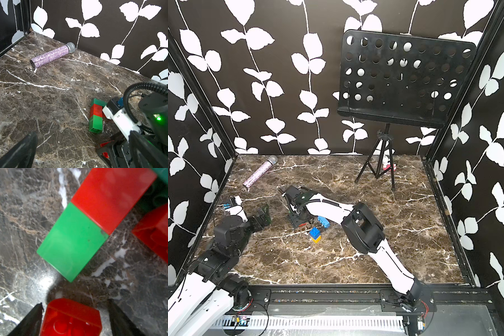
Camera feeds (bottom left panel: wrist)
width of the light green brick near x=72, y=240 in scene (meters) = 0.031
